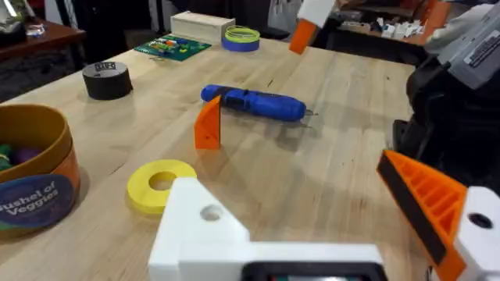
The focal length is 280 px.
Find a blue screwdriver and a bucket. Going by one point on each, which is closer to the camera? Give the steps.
Blue screwdriver: pixel (254, 101), depth ≈ 53.0 cm
Bucket: pixel (35, 179), depth ≈ 27.8 cm
Compare the depths: 27.8 < 53.0
Closer: bucket
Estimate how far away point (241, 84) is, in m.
0.666
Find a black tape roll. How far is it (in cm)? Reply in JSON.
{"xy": [107, 80], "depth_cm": 54.9}
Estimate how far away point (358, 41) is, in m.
1.813
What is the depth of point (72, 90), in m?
0.588
